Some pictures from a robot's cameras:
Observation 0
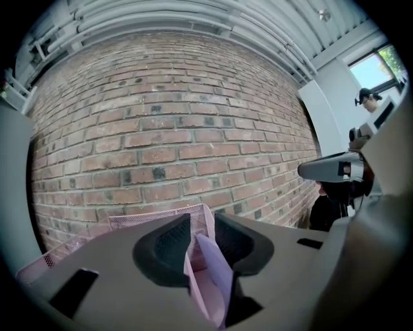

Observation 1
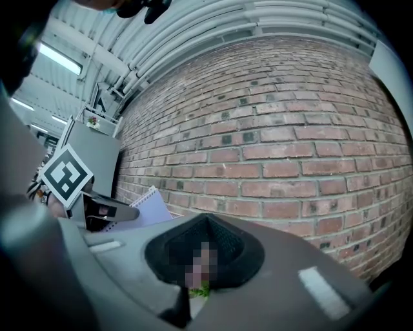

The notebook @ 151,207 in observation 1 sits 0.208 m from the camera.
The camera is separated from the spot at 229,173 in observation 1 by 0.319 m.
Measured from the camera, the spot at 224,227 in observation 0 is 0.084 m away.
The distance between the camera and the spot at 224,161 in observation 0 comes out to 0.356 m.
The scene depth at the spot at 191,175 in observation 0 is 0.314 m.
